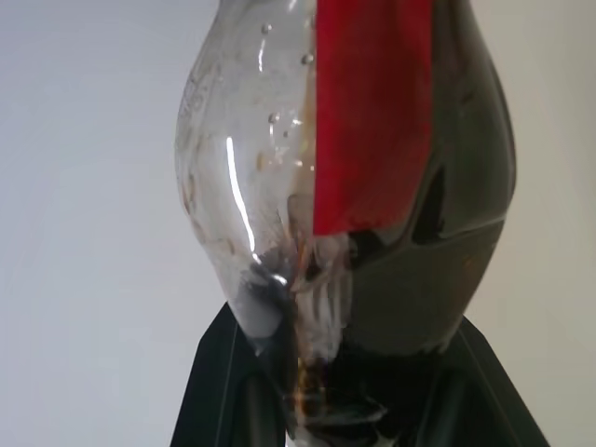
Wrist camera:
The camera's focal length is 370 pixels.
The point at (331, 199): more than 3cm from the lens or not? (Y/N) Y.
